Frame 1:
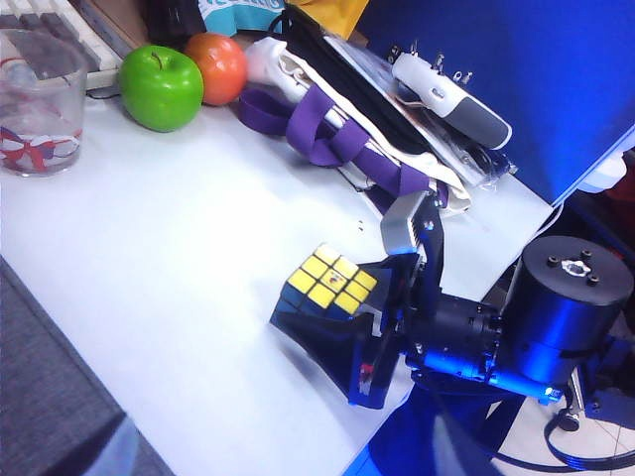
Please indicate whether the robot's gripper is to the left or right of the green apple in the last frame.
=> right
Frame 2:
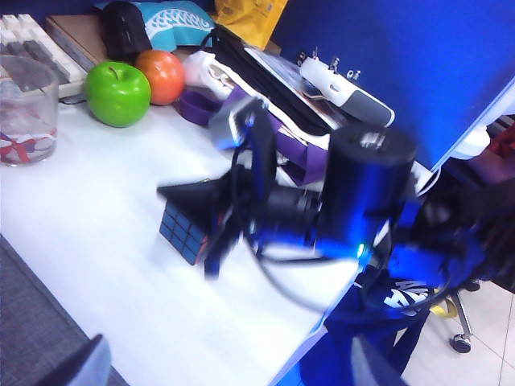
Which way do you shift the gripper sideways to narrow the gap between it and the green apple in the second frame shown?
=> left
